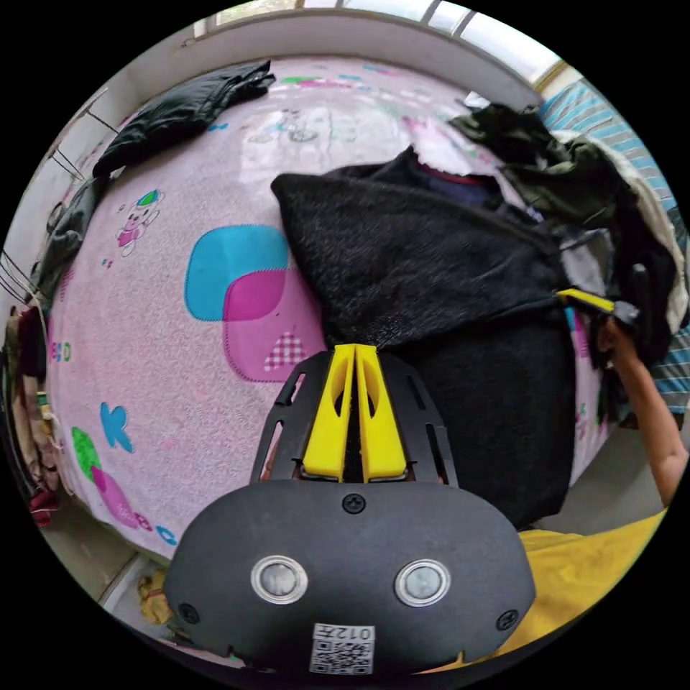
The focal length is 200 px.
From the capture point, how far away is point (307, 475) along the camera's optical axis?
0.062 m

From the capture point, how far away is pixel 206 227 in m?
0.195

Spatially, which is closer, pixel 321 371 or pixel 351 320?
pixel 321 371

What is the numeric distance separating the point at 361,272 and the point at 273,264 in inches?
3.92

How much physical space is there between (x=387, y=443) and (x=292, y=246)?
0.207 m

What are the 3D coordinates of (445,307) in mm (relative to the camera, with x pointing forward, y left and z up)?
(211, -110, 50)

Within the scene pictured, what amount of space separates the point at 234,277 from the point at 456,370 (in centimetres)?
27.6

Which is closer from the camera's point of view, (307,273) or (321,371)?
(321,371)

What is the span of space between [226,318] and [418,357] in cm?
21.5

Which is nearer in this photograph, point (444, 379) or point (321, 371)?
point (321, 371)

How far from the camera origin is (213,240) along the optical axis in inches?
7.72

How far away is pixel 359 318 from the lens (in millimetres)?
199

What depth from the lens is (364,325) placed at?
20.0 cm

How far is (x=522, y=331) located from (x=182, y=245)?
1.618 feet

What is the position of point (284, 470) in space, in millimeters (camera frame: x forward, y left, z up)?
(60, 21, -40)

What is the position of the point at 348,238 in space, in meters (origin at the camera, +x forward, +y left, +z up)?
(0.194, -0.001, 0.120)

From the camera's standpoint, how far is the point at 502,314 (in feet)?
0.723

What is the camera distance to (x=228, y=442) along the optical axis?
186mm

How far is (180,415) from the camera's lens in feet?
0.586

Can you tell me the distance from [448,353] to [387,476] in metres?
0.191

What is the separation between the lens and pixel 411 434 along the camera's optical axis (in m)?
0.072
